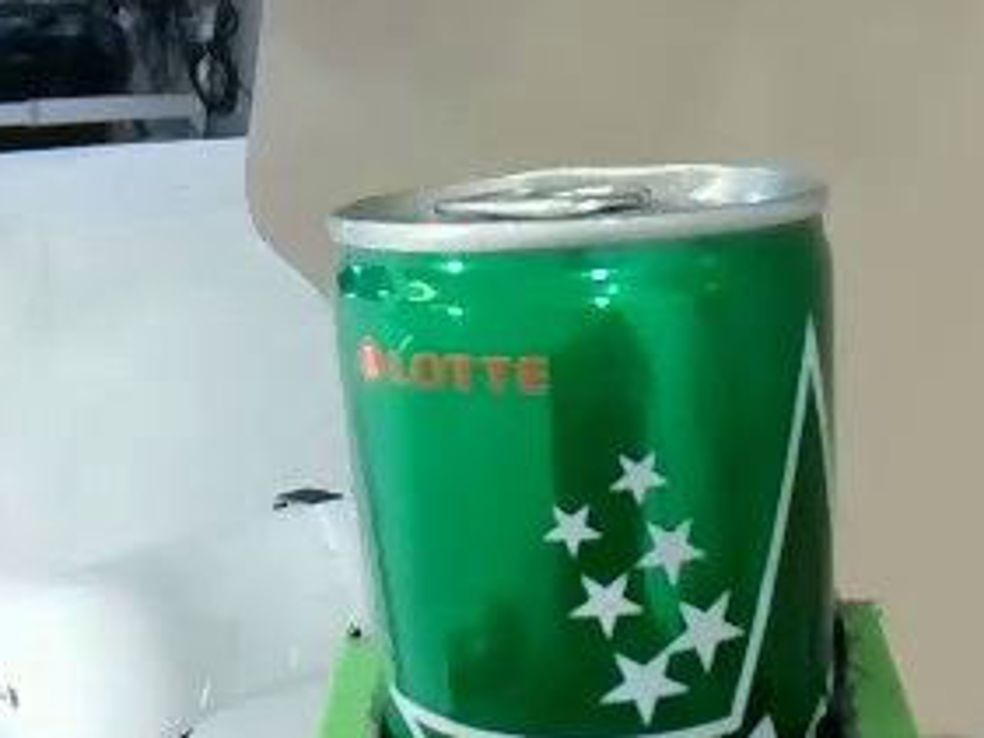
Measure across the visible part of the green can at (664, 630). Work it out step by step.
Physical size: about 4.3 cm
Opposite edges: (388, 639), (829, 626)
Size in the image = sqrt((829 - 388)^2 + (639 - 626)^2) = 441 px
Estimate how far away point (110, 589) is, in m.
0.62
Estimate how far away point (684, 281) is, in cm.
10.6
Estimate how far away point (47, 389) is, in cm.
160.1
